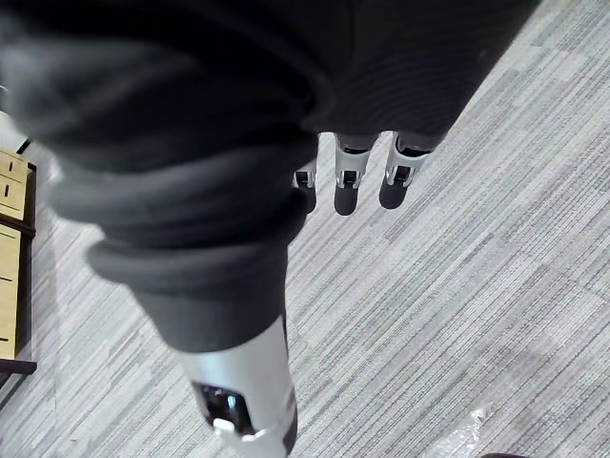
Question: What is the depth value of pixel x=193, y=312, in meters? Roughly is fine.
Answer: 0.06 meters

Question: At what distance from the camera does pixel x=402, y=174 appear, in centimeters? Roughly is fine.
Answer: 16 centimeters

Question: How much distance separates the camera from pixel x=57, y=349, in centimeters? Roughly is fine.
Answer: 102 centimeters

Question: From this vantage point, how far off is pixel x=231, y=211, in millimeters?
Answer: 57 millimeters

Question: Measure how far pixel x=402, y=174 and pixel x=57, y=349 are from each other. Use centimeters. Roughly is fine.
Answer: 133 centimeters

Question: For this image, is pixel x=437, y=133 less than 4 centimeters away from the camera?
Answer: no

